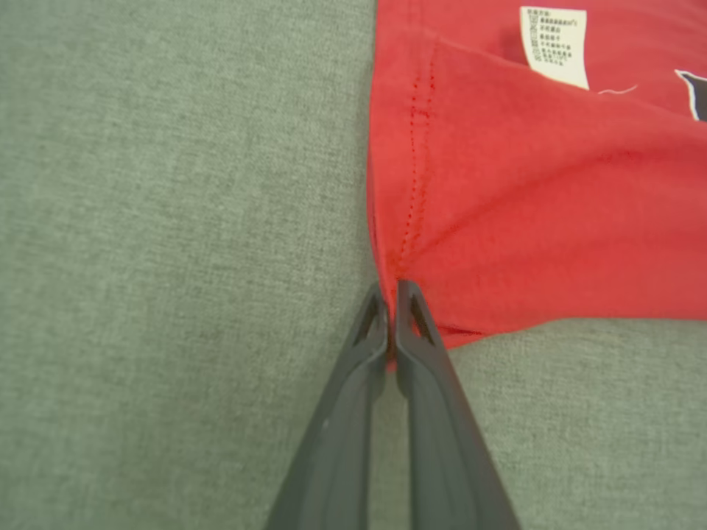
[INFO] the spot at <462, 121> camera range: 11.1 cm
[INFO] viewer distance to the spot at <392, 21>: 12.1 cm
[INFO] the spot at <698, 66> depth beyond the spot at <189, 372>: 4.7 cm
